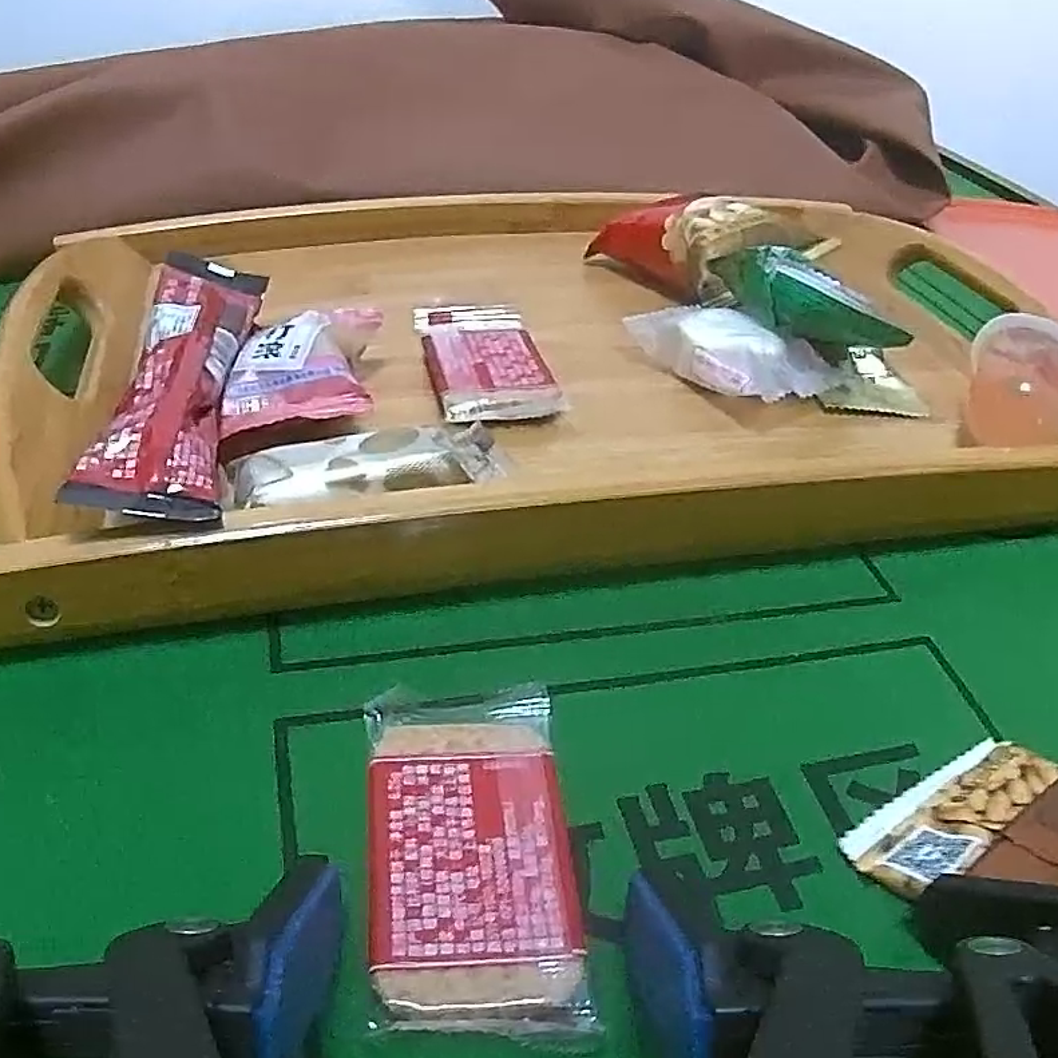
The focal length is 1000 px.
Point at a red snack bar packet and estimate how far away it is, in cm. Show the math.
Location: (478, 870)
Endpoints: (368, 880), (574, 859)
Size in pixels = √((574 - 368)² + (880 - 859)²) = 207 px
True size ≈ 3.5 cm
Distance from the camera = focal length × true size / size in pixels = 1000 × 3.5 / 207 = 16.9 cm
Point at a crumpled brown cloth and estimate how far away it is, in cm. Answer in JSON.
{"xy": [230, 134], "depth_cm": 41.0}
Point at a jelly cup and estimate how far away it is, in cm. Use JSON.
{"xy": [1033, 388], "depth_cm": 26.9}
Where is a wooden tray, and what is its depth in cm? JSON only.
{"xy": [631, 549], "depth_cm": 23.9}
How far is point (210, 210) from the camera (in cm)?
40.9
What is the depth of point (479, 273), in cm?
37.9
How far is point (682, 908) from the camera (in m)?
0.123
